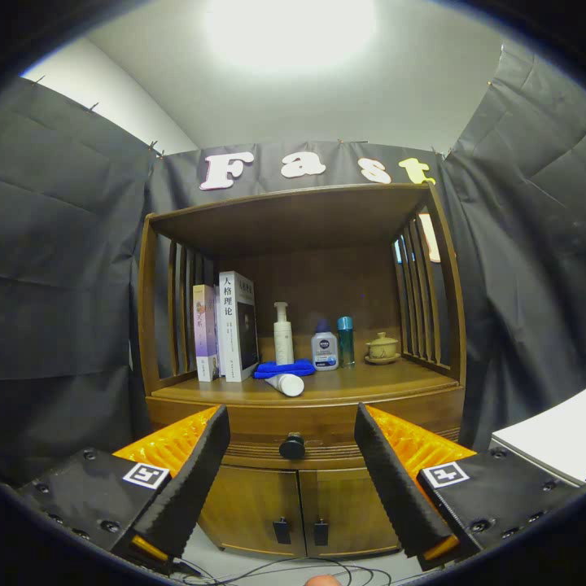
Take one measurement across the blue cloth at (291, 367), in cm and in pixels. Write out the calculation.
True size ≈ 13.4 cm
Edge pixels: (254, 371), (314, 366)
Apparent size = √((314 − 254)² + (371 − 366)²) = 60 px
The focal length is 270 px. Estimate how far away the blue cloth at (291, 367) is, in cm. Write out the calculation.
Distance = focal length × true size / apparent size = 270 × 13.4 / 60 = 60.3 cm
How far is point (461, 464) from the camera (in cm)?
6.2
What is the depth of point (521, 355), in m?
0.773
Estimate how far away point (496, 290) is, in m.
0.939
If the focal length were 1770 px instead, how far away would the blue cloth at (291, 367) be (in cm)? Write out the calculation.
Distance = focal length × true size / apparent size = 1770 × 13.4 / 60 = 395.3 cm
